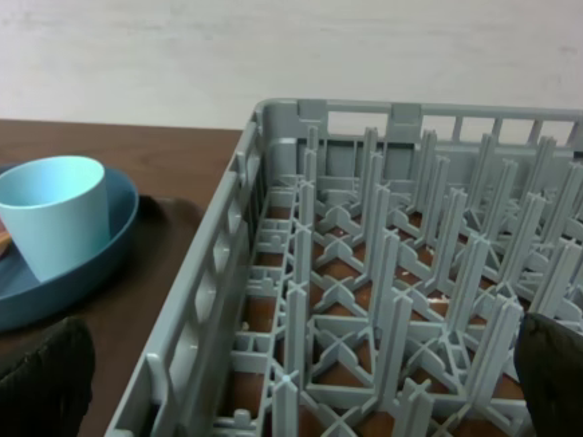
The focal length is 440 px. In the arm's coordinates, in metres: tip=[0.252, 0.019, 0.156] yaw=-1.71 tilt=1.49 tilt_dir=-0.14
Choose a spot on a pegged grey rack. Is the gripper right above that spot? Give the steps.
Pegged grey rack: pixel (386, 280)
Spot straight below the gripper: below the image
Gap right in the image ≈ 0.054 m
Gap up in the image ≈ 0.146 m
Image right, in the arm's axes = (cos(yaw), sin(yaw)) = (cos(-1.71), sin(-1.71)) = (-0.139, -0.990)
Image up, in the arm's axes = (-sin(yaw), cos(yaw)) = (0.990, -0.139)
Move = gap right · image right + gap up · image up = 0.054 · (-0.139, -0.990) + 0.146 · (0.990, -0.139) = (0.137, -0.074) m
Target = tip + move = (0.252, 0.019) + (0.137, -0.074) = (0.389, -0.055) m
Distance to move = √(0.137² + (-0.074)²) = 0.156 m
Lined up (within 0.02 m)? 0.156 ≥ 0.02, so no
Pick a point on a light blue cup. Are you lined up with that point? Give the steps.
Light blue cup: pixel (44, 221)
Spot straight below the gripper: below the image
Gap right in the image ≈ -0.168 m
Gap up in the image ≈ 0.173 m
Image right, in the arm's axes = (cos(yaw), sin(yaw)) = (cos(-1.71), sin(-1.71)) = (-0.139, -0.990)
Image up, in the arm's axes = (-sin(yaw), cos(yaw)) = (0.990, -0.139)
Move = gap right · image right + gap up · image up = -0.168 · (-0.139, -0.990) + 0.173 · (0.990, -0.139) = (0.195, 0.142) m
Target = tip + move = (0.252, 0.019) + (0.195, 0.142) = (0.447, 0.161) m
Distance to move = √(0.195² + 0.142²) = 0.241 m
Lined up (within 0.02 m)? 0.241 ≥ 0.02, so no
